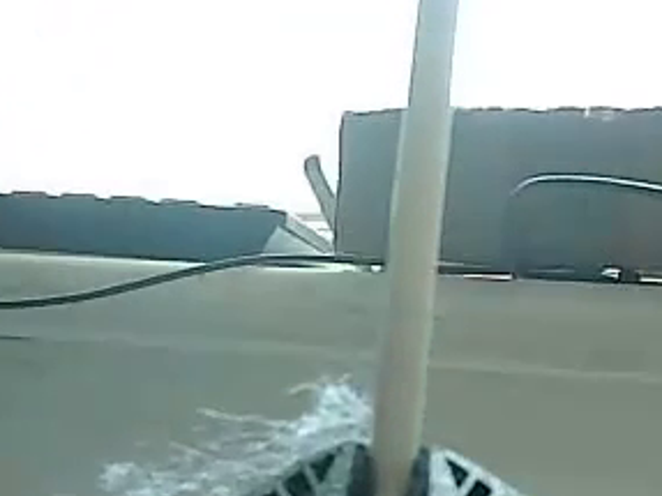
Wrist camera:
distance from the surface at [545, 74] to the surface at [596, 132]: 41.1 centimetres.
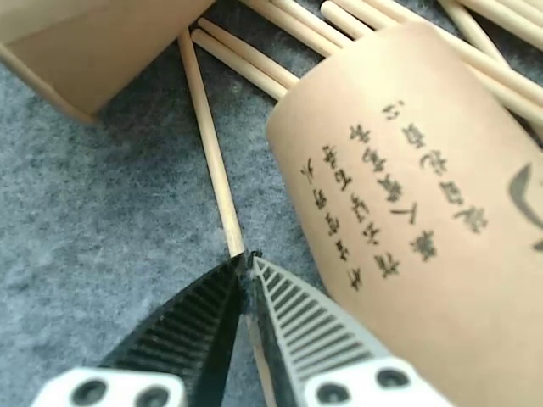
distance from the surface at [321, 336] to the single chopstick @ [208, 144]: 8.3 centimetres.
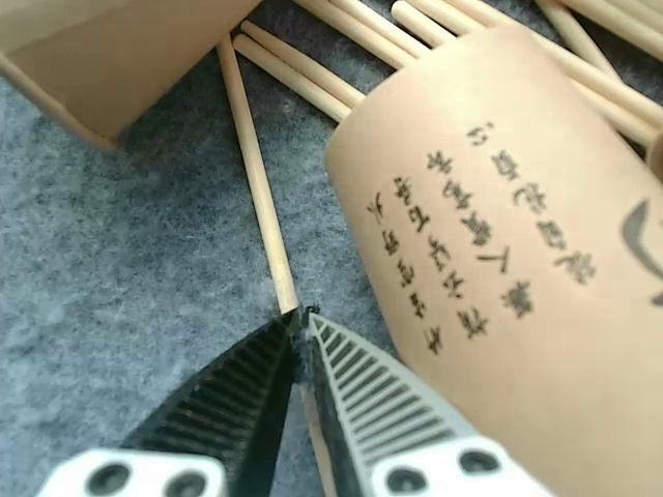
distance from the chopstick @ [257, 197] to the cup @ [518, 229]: 8.3 centimetres.
